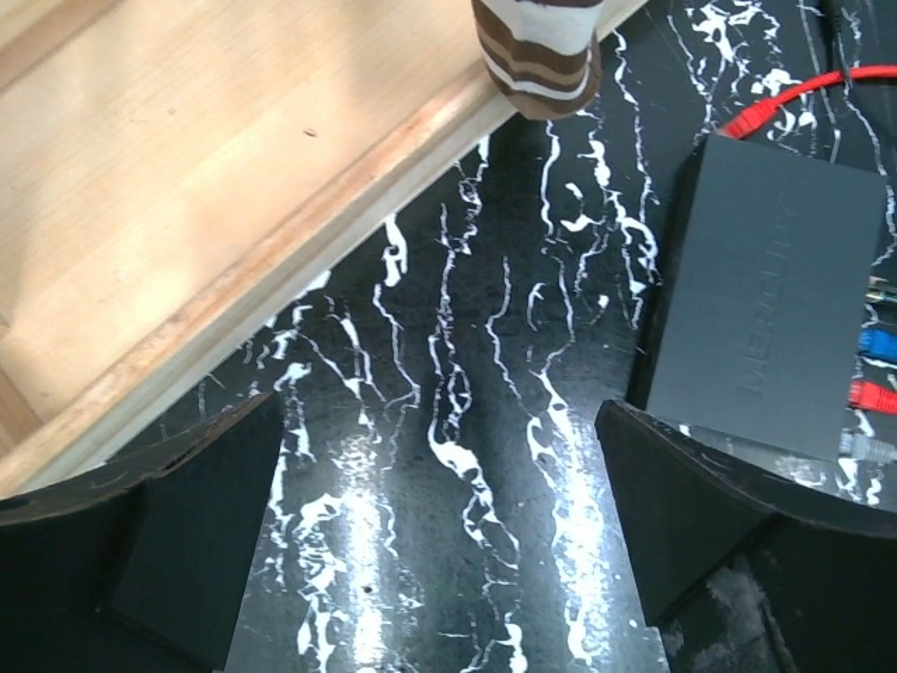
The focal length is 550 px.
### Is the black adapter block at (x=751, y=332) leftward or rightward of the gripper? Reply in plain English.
The black adapter block at (x=751, y=332) is positioned to the gripper's right.

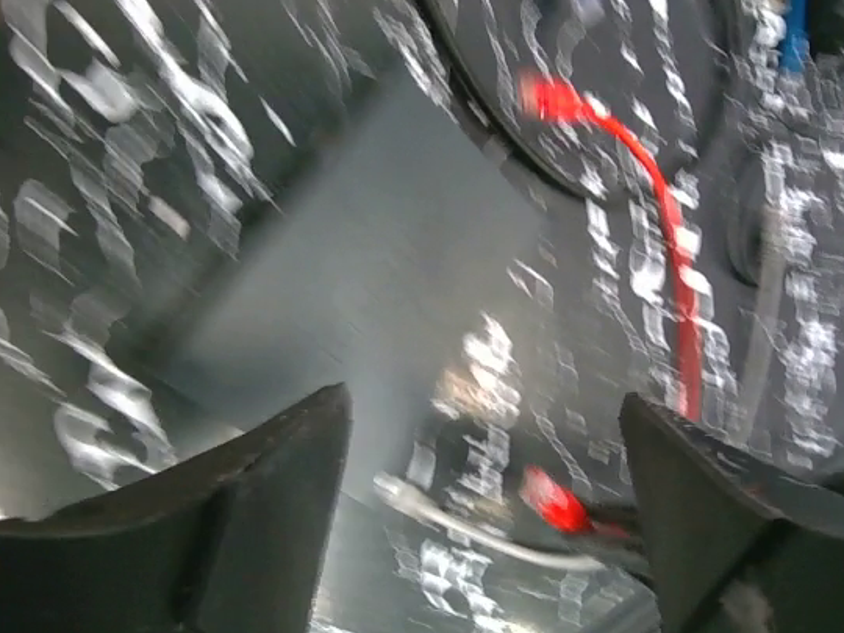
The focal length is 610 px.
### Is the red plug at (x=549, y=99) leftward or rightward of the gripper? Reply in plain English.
The red plug at (x=549, y=99) is positioned to the gripper's right.

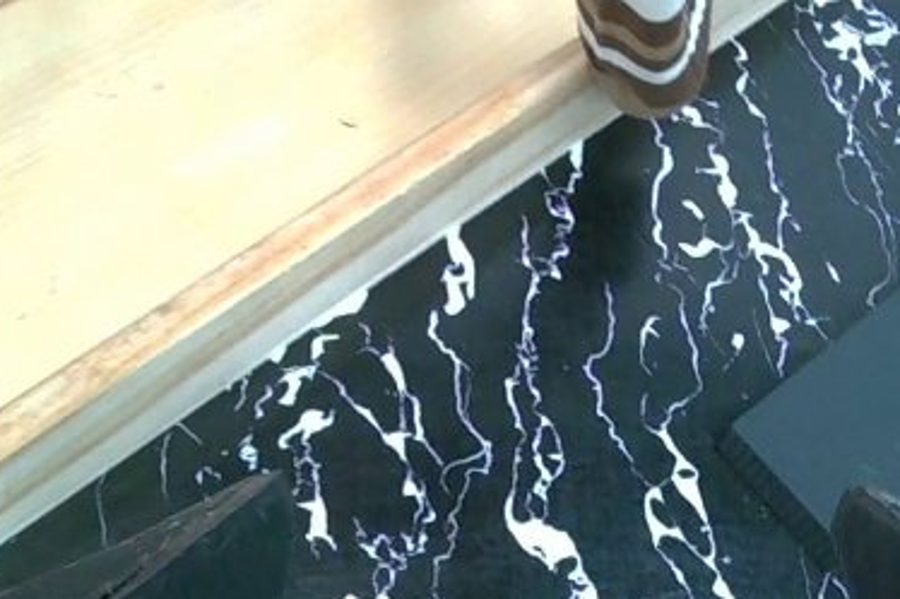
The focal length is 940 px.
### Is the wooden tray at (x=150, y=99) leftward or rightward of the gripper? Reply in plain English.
The wooden tray at (x=150, y=99) is positioned to the gripper's left.

